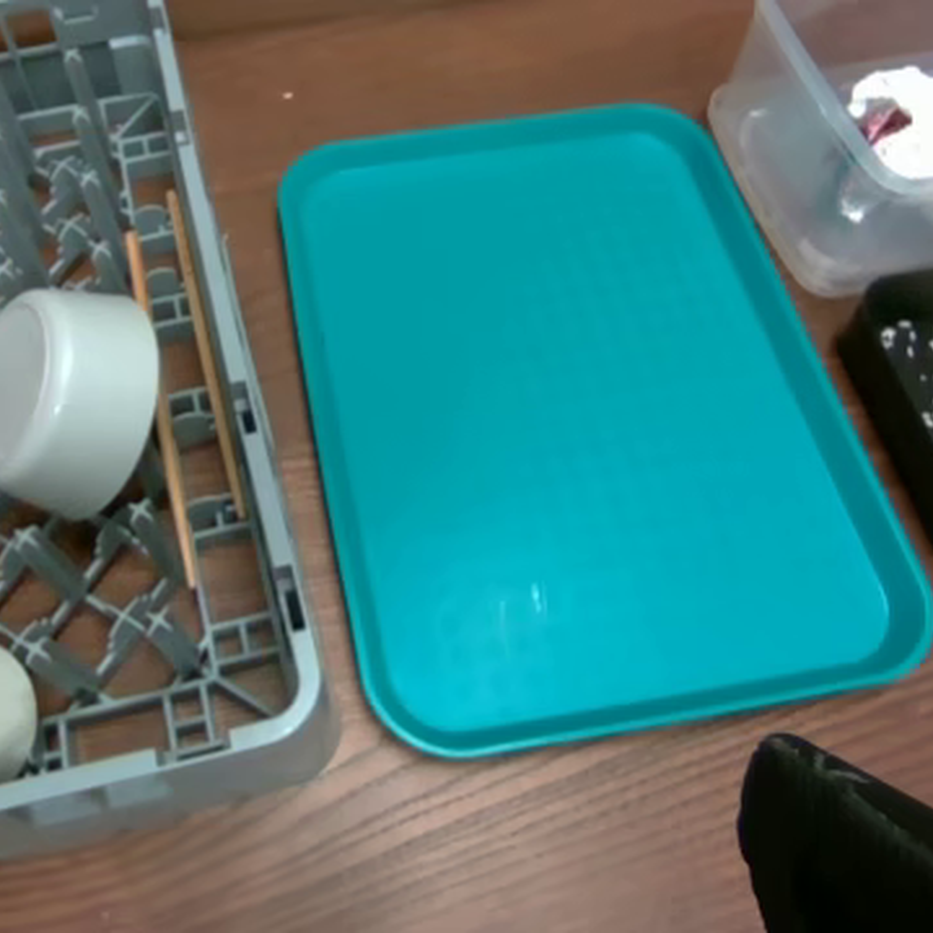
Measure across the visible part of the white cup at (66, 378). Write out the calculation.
Physical span ≈ 10.2 cm
Opposite edges: (35, 503), (87, 295)
Span in the image = sqrt((87 - 35)^2 + (503 - 295)^2) = 214 px
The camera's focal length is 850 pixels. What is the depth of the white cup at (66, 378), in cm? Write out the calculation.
Distance from the camera = focal length * physical span / span in the image = 850 * 10.2 / 214 = 40.5 cm
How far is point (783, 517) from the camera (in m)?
0.47
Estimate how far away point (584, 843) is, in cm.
40.2
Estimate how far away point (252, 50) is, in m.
0.65
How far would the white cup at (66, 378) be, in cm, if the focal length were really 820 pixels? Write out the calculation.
Distance from the camera = focal length * physical span / span in the image = 820 * 10.2 / 214 = 39.1 cm
